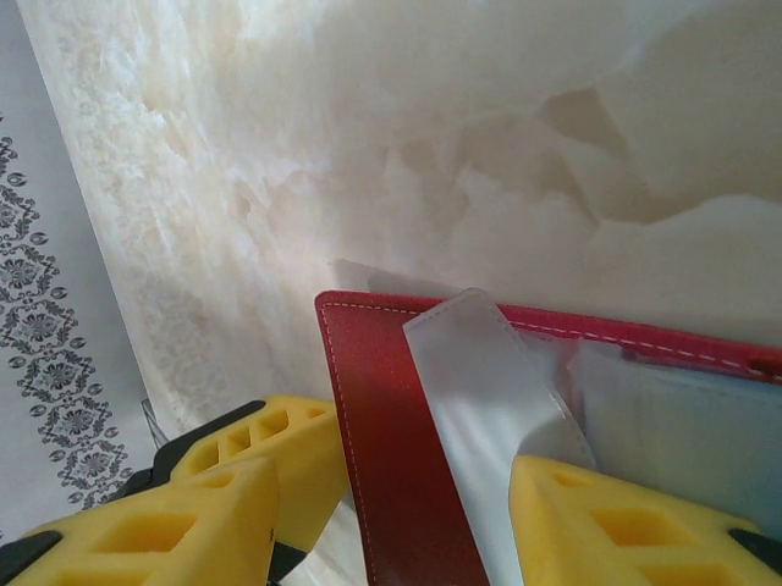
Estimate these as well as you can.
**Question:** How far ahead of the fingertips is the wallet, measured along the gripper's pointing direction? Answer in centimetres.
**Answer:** Roughly 2.0 centimetres.

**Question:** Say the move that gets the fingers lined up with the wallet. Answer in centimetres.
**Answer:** Right: 0.7 centimetres; down: 4.2 centimetres.

